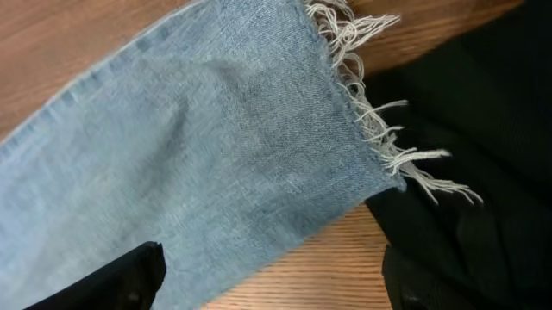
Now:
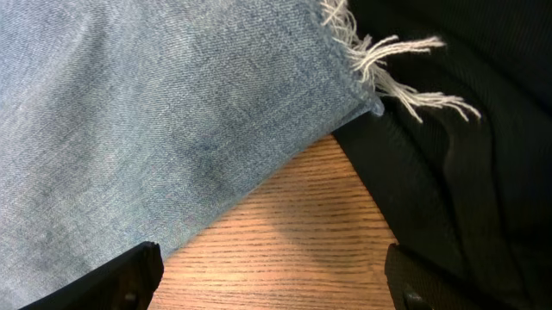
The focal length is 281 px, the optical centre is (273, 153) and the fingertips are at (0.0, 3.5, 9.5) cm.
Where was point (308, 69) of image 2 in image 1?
[349, 163]
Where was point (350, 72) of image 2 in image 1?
[382, 169]
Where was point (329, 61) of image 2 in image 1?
[366, 159]
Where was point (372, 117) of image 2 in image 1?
[398, 192]
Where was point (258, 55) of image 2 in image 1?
[313, 152]
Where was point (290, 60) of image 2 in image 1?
[336, 157]
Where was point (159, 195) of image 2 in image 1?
[221, 245]
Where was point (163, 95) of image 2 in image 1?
[234, 171]
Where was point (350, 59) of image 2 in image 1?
[382, 161]
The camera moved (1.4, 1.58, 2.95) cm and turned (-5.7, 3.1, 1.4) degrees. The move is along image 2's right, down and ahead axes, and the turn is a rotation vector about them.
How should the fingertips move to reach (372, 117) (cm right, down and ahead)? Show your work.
Match in image 1: (398, 192)
Lens distortion: small
Without the rotation = (398, 192) rotated by (5.7, -3.1, -1.4) degrees = (380, 160)
Disparity in y = 160 - 117 = 43 px
Pixels from centre = 160 - 153 = 7 px
Depth = (focal length × move down - pixels from centre × move ahead) / disparity = (281 × 1.58 - 7 × 2.95) / 43 = (443.98 - 20.65) / 43 = 423.33 / 43 = 9.8 cm
Right of the camera = (x - centre x) × depth / focal length = (372 - 273) × 9.8 / 281 = 3.5 cm
Down from the camera = (y - centre y) × depth / focal length = (117 - 153) × 9.8 / 281 = -1.3 cm
From the fingertips = (right, down, depth) - fingertips = (3.5, -1.3, 9.8) - (0.0, 3.5, 9.5) = (3.5, -4.8, 0.3) cm
If I closed now, would that point be between the fingertips? no
